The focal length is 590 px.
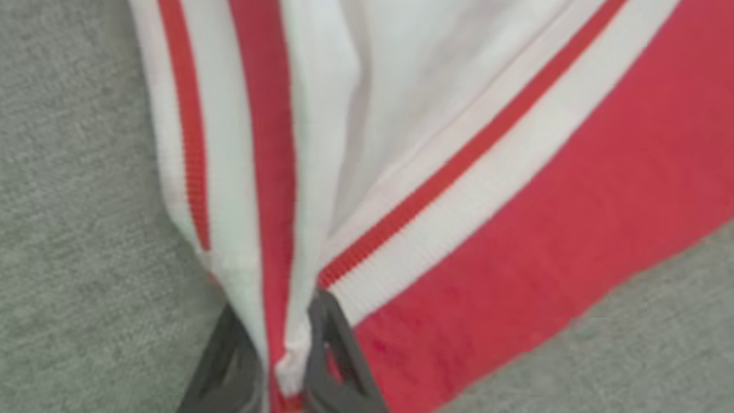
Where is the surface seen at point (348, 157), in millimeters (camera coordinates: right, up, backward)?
(-3, 8, -101)

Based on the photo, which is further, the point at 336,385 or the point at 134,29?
the point at 134,29

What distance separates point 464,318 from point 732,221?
0.061 m

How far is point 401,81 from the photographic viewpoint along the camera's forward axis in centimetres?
10.0

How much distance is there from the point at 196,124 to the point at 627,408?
99 millimetres

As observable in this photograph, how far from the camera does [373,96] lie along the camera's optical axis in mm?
98

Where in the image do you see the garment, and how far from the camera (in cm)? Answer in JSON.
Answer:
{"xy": [575, 157], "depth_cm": 12.1}

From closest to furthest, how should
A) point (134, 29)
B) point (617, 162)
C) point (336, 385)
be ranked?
point (336, 385)
point (134, 29)
point (617, 162)

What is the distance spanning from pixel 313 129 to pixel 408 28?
2.2 cm

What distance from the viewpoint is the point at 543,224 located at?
11.8 cm

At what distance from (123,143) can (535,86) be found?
7.6cm

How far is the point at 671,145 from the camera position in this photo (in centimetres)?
12.9

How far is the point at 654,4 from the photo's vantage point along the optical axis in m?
0.126

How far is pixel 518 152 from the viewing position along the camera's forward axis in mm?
116

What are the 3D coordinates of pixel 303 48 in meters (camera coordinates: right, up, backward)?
(-0.010, 0.024, -0.093)

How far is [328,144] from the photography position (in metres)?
0.095

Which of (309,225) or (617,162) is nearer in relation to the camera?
(309,225)

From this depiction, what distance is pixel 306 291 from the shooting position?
94 mm
